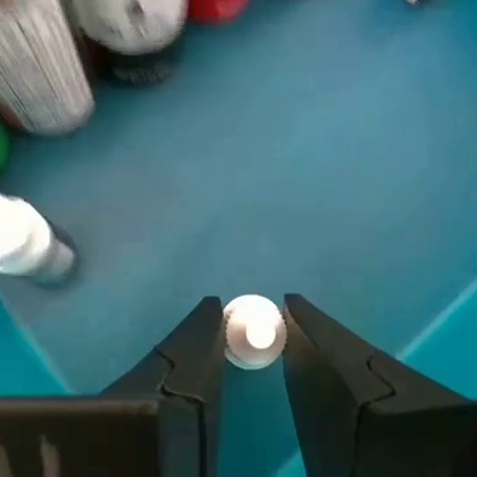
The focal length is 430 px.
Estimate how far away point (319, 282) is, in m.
0.15
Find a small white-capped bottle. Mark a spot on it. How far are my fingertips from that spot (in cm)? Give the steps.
Where the fingertips would meet: pixel (257, 317), depth ≈ 11.0 cm
Small white-capped bottle: pixel (255, 322), depth ≈ 9.2 cm
Ahead = object depth - fingertip depth = 9.2 - 11.0 = -1.8 cm
Right of the fingertips ≈ -0.2 cm
Down from the fingertips ≈ -0.2 cm
Distance = sqrt(ahead^2 + right^2 + down^2) = sqrt((-1.8)^2 + (-0.2)^2 + (-0.2)^2) = 1.8 cm
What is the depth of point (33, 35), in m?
0.10
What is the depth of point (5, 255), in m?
0.10
